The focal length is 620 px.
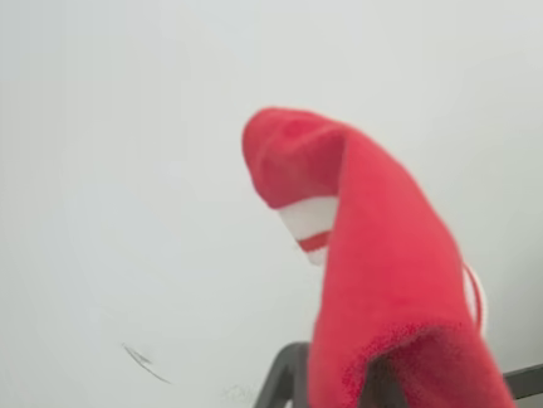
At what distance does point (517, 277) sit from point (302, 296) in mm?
274

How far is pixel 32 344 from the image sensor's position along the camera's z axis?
0.613 metres

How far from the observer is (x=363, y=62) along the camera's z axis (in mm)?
598

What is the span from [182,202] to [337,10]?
0.224m

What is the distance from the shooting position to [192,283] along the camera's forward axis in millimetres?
631

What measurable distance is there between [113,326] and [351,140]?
1.821 feet

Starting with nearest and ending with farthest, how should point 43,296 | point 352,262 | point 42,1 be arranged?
point 352,262 < point 42,1 < point 43,296

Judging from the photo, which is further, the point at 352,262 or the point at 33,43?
the point at 33,43

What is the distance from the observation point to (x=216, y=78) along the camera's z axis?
577mm

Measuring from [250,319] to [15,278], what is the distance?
0.756 feet

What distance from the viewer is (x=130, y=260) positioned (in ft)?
2.000

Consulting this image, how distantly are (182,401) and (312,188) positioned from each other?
605 mm

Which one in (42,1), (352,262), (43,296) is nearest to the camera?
(352,262)

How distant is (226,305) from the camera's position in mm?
647

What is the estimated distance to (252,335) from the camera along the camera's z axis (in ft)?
2.180

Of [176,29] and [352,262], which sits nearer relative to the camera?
[352,262]

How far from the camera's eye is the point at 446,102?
62.8 cm

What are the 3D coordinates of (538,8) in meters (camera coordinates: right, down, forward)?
(0.264, -0.193, 0.616)

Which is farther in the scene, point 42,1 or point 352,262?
point 42,1

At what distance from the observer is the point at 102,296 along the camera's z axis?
2.016 ft

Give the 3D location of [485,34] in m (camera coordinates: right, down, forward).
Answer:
(0.210, -0.165, 0.614)

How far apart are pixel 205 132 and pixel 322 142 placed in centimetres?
47.8

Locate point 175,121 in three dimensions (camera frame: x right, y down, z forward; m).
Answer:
(-0.084, -0.071, 0.581)
